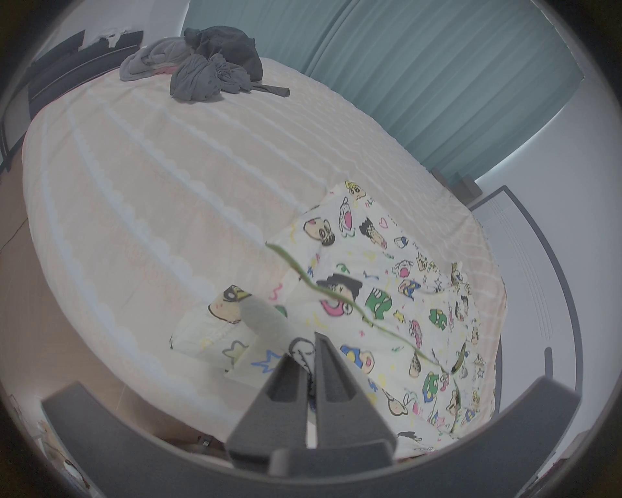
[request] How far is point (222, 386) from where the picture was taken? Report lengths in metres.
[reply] about 0.101 metres
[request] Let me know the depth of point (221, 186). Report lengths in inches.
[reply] about 7.1 inches
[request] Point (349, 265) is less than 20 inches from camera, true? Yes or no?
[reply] yes
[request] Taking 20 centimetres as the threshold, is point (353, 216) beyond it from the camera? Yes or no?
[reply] yes
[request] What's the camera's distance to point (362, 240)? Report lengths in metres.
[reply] about 0.250 metres
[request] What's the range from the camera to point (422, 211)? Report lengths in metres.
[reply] about 0.485 metres
